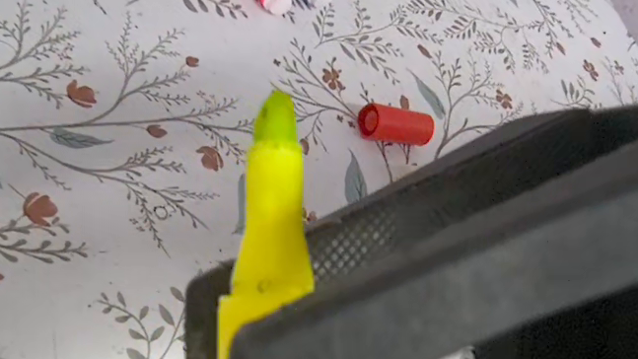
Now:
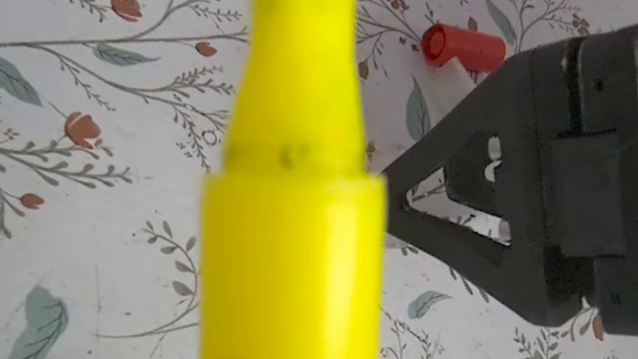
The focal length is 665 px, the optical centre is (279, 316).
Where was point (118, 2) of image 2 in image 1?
[74, 90]
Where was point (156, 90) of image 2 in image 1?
[110, 170]
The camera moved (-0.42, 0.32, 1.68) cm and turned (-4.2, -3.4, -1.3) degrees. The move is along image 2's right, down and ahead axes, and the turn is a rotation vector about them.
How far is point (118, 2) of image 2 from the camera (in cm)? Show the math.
In image 1: (74, 90)
Lens distortion: small, but non-square pixels can throw off triangulation
Depth by eye ≈ 23.9 cm
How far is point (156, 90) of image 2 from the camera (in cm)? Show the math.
In image 1: (110, 170)
Lens distortion: small, but non-square pixels can throw off triangulation
Depth by eye ≈ 23.5 cm
